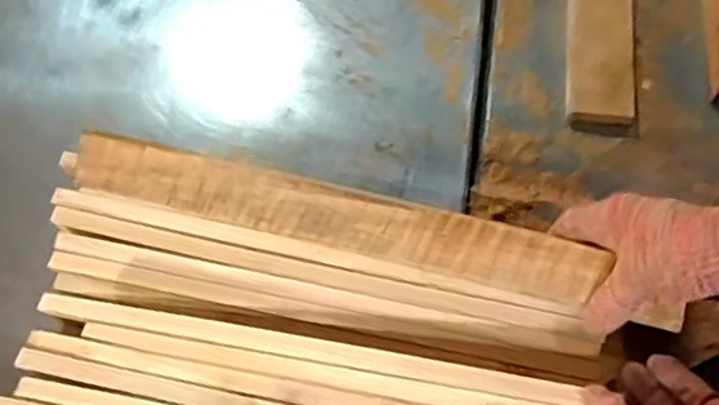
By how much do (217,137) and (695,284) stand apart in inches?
18.84

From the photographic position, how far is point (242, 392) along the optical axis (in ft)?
2.034

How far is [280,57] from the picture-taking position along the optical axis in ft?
2.690

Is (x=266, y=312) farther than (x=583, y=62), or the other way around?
(x=583, y=62)

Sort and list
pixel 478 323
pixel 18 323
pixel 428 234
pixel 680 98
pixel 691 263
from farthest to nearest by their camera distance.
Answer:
1. pixel 680 98
2. pixel 18 323
3. pixel 478 323
4. pixel 428 234
5. pixel 691 263

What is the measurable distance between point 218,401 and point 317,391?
0.278 ft

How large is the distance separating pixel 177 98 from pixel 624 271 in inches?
19.70

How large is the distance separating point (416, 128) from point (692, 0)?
0.357 m

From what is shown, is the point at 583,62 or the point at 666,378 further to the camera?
the point at 583,62

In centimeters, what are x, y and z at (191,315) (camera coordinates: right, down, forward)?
(-14.8, 9.9, 65.0)

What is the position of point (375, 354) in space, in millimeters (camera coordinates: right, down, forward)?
(13, 123, 600)

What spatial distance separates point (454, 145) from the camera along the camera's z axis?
0.745 m

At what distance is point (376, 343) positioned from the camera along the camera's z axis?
2.073 feet

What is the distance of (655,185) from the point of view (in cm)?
75.6

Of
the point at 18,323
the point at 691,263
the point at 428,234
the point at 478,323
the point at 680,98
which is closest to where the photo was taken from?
the point at 691,263

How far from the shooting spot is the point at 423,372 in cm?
58.9

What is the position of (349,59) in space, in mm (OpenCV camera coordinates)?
(-11, -156, 811)

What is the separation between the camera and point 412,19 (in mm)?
823

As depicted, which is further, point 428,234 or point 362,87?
point 362,87

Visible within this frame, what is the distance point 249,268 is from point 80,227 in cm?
16.9

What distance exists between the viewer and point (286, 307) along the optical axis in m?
0.651

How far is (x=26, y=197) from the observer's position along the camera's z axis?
75.7 cm

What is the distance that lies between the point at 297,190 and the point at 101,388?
0.799ft
